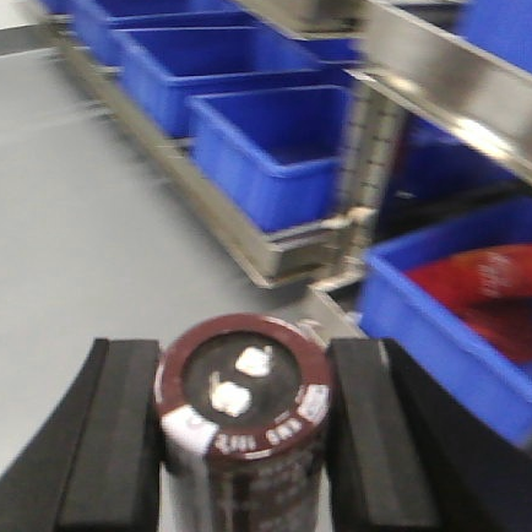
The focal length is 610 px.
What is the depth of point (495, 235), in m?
1.258
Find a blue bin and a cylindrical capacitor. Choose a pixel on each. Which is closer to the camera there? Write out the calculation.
Blue bin: at (244, 155), depth ≈ 124.0 cm
Cylindrical capacitor: at (244, 381), depth ≈ 11.2 cm
Compare the depths: 11.2 < 124.0
Answer: cylindrical capacitor
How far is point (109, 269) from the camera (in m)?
1.627
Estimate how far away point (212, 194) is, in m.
1.348
